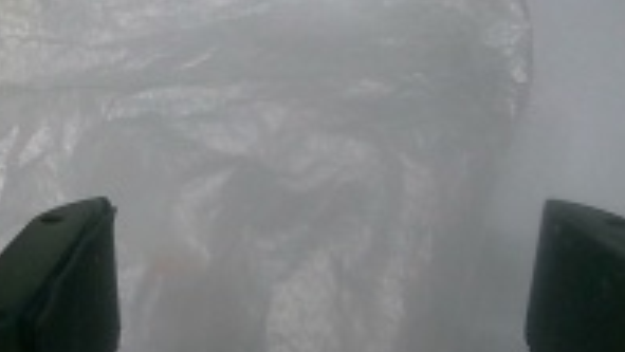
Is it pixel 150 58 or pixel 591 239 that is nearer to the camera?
pixel 591 239

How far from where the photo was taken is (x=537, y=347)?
0.335 feet

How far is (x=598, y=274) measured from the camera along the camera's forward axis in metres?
0.087

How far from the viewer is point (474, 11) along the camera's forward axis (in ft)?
0.494

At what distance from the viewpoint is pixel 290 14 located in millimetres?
154

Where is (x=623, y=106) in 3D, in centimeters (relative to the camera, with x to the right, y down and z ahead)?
(6.1, -1.3, 14.0)

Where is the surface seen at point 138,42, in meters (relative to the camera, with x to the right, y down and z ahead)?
(-0.038, -0.029, 0.151)

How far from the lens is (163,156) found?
0.382 feet

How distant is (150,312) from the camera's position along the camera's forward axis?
96mm

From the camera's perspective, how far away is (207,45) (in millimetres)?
149

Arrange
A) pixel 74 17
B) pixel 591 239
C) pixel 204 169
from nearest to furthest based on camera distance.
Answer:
pixel 591 239, pixel 204 169, pixel 74 17

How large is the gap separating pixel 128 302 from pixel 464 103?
7.7cm

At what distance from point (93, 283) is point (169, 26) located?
0.277 feet

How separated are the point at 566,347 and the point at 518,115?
0.193 feet

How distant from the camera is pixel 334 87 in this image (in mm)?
129

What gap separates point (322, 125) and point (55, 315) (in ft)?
0.198

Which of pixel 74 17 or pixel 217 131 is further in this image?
pixel 74 17

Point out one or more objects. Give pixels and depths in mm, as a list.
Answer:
- bag [375, 77]: 137 mm
